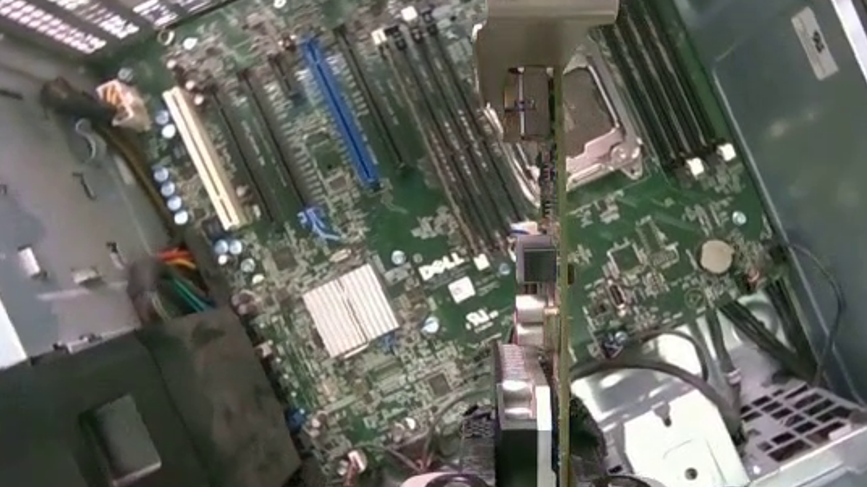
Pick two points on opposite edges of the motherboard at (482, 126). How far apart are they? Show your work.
Physical span ≈ 30.9 cm
Edge pixels: (202, 242), (687, 42)
Span in the image = √((687 - 202)² + (242 - 42)²) = 525 px
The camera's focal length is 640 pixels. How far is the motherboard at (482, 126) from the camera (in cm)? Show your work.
Depth = focal length × physical span / span in the image = 640 × 30.9 / 525 = 37.7 cm
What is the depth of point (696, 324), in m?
0.392
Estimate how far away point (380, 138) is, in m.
0.366
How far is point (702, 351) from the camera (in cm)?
39.6
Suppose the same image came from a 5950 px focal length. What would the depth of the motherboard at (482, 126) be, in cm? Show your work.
Depth = focal length × physical span / span in the image = 5950 × 30.9 / 525 = 350.2 cm
